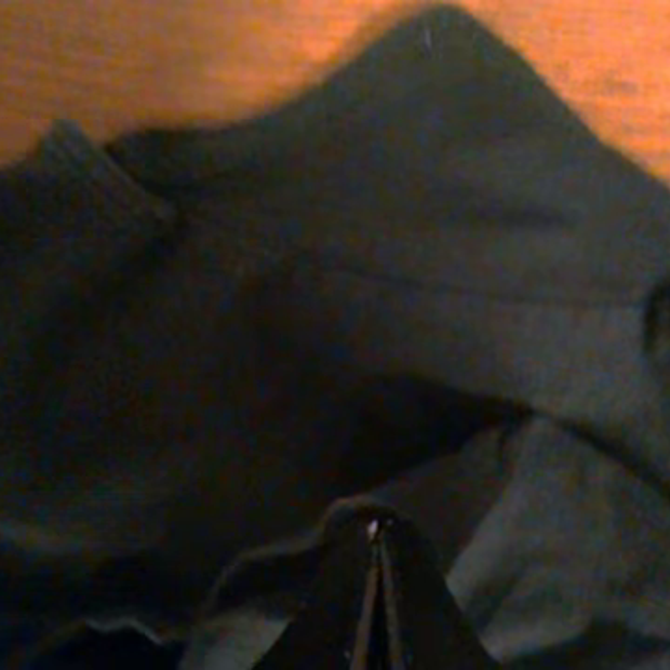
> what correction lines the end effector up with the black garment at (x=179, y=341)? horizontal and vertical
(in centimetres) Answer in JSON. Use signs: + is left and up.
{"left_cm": 5.2, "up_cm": 0.3}
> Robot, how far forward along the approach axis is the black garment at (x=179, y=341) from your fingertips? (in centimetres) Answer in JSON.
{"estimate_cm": 7.1}
